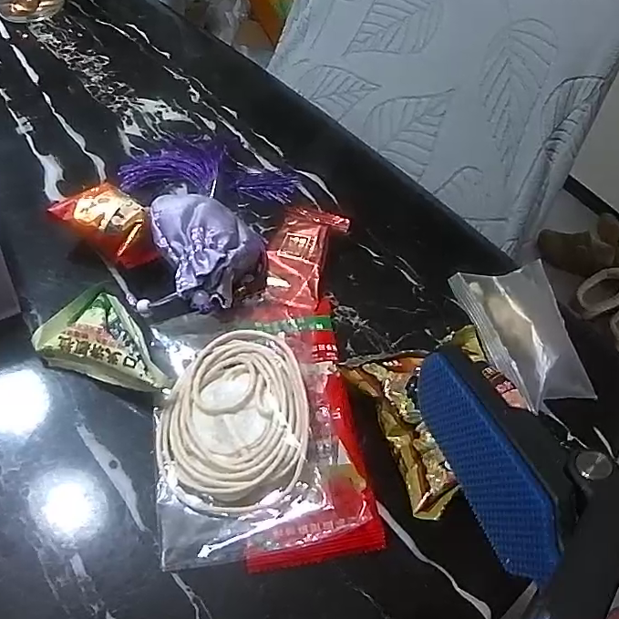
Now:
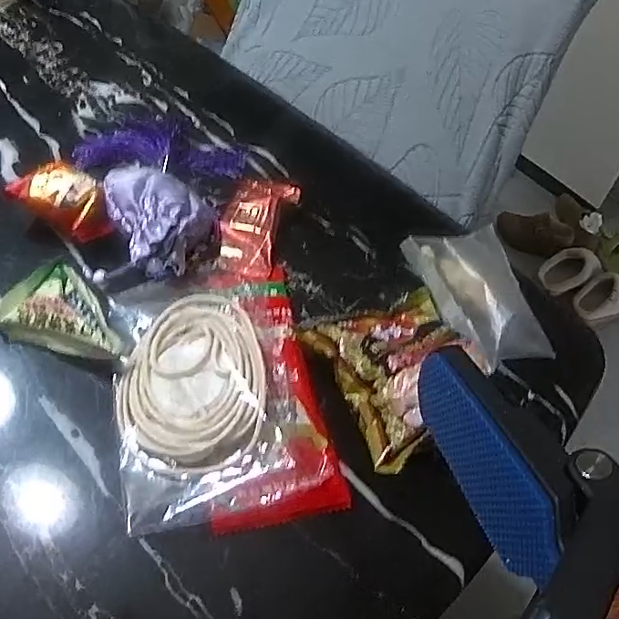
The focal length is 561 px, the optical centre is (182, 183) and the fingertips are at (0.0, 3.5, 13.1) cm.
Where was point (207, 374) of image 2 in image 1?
[250, 412]
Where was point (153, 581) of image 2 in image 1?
[184, 615]
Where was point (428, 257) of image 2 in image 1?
[476, 294]
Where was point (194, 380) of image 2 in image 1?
[236, 418]
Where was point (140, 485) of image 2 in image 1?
[177, 520]
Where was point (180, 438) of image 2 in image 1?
[220, 476]
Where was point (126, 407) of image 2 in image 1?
[166, 441]
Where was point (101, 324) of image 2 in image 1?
[144, 356]
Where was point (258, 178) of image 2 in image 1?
[307, 205]
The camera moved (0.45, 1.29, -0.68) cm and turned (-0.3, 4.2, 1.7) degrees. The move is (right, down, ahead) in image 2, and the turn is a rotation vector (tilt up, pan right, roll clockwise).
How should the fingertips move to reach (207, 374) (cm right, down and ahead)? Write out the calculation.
Match in image 1: (250, 412)
Lens distortion: too large to triangulate
Depth: about 22.8 cm
Right of the camera: about 1.1 cm
Down from the camera: about 8.1 cm
Offset = (right, down, depth) - fingertips = (1.1, 8.1, 22.8) - (0.0, 3.5, 13.1) = (1.1, 4.6, 9.7) cm
Is that point where the fingertips would close? no
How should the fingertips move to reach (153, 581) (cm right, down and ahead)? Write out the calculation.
Match in image 1: (184, 615)
Lens distortion: too large to triangulate
Depth: about 18.0 cm
Right of the camera: about -1.1 cm
Down from the camera: about 15.7 cm
Offset = (right, down, depth) - fingertips = (-1.1, 15.7, 18.0) - (0.0, 3.5, 13.1) = (-1.1, 12.2, 4.9) cm
Is that point where the fingertips would close? no
